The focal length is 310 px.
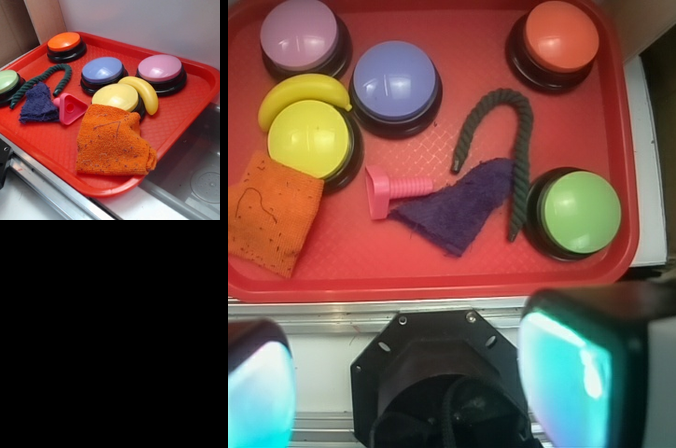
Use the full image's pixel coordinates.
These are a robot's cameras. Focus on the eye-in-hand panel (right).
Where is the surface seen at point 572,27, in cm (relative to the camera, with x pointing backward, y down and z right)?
(-28.1, -17.8, 11.0)

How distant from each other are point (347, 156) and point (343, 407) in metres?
0.231

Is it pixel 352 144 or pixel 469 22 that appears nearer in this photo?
pixel 352 144

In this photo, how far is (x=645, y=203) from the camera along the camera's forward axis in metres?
0.329

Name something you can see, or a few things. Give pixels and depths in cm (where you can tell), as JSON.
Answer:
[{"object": "dark green twisted rope", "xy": [524, 159]}, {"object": "dark blue cloth", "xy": [460, 204], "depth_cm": 28.0}, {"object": "green button", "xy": [580, 212], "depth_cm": 27.3}, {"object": "red tray", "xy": [408, 270], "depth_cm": 28.3}]

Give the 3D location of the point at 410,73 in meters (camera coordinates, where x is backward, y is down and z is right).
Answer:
(-0.259, -0.129, -0.035)

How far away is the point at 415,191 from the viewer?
0.892 feet

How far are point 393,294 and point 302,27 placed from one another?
25.2 cm

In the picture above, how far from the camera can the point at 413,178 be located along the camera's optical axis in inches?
10.79

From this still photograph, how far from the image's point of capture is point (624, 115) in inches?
12.18

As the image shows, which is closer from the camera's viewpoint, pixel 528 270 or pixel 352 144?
pixel 352 144

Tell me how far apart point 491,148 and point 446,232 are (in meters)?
0.093

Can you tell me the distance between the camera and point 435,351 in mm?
239

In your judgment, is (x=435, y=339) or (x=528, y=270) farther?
(x=528, y=270)

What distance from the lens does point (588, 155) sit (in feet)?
1.043

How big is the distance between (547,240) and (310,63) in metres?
0.262

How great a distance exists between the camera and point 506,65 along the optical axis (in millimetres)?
309

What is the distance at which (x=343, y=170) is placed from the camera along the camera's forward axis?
263 millimetres
